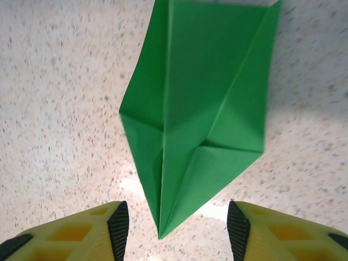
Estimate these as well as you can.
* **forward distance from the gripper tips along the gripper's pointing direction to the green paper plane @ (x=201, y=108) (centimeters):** 7.5
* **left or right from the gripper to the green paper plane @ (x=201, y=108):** right
